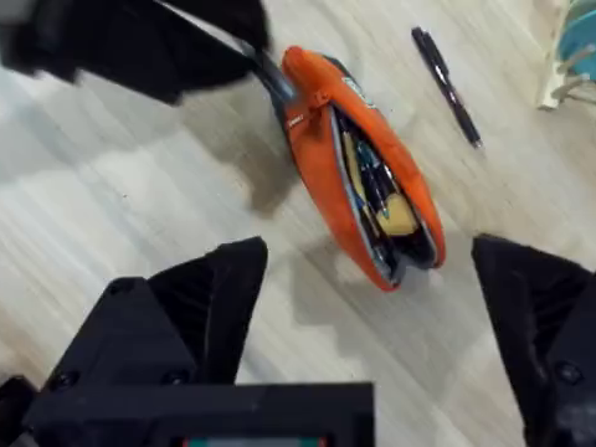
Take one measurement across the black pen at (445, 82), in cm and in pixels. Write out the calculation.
Real size ≈ 13.5 cm
Edges: (416, 27), (481, 147)
Size in the image = √((481 − 416)² + (147 − 27)²) = 136 px
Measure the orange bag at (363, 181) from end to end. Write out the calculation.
Real size ≈ 21.8 cm
Edges: (289, 48), (410, 263)
Size in the image = √((410 − 289)² + (263 − 48)²) = 247 px
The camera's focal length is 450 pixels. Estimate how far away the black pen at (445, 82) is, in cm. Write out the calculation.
Distance from the camera = focal length × real size / size in the image = 450 × 13.5 / 136 = 44.7 cm
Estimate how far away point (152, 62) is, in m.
0.22
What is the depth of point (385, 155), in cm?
35.9
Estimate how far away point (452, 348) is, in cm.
46.1
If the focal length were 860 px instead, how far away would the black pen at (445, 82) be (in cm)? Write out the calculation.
Distance from the camera = focal length × real size / size in the image = 860 × 13.5 / 136 = 85.4 cm
